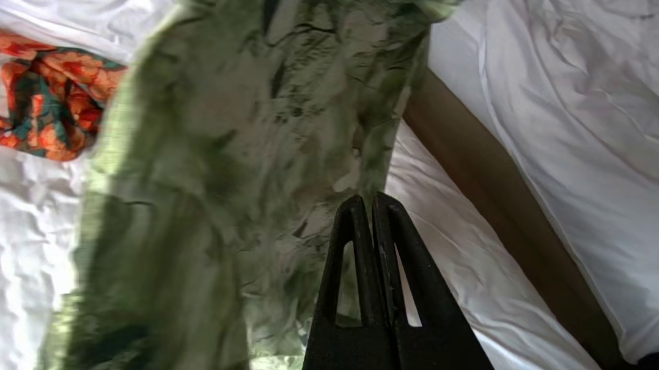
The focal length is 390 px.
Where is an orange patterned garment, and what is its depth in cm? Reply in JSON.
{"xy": [22, 77], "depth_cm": 70.2}
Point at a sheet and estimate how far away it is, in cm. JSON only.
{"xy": [598, 72], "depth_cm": 121.8}
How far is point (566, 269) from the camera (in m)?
1.316
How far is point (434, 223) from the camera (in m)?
0.823
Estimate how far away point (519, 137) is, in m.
1.265
